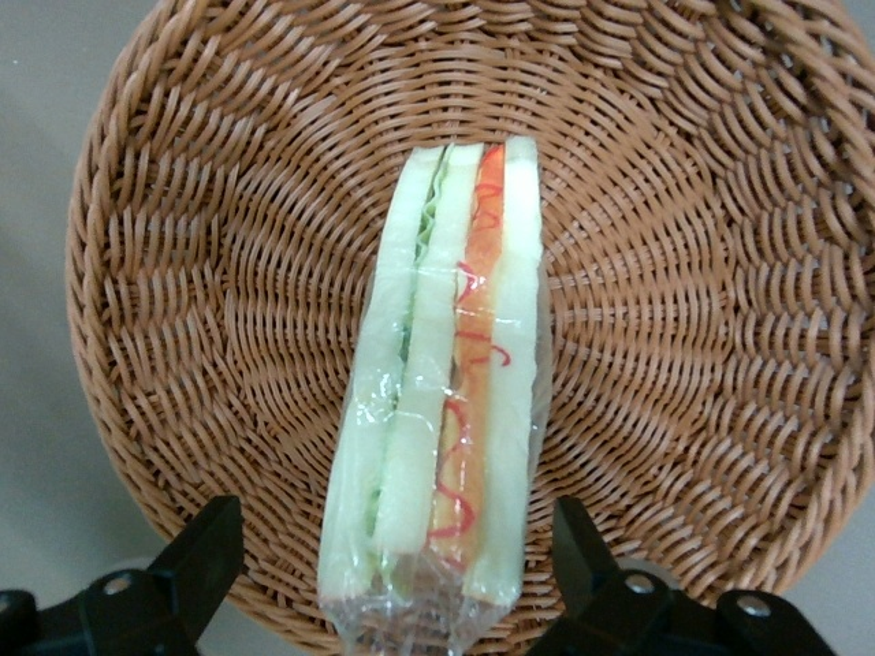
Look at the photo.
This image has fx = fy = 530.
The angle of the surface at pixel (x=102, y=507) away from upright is 90 deg.
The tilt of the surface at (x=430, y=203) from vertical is 45 deg.
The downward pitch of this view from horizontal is 76 deg.
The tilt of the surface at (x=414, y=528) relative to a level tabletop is 35 deg.
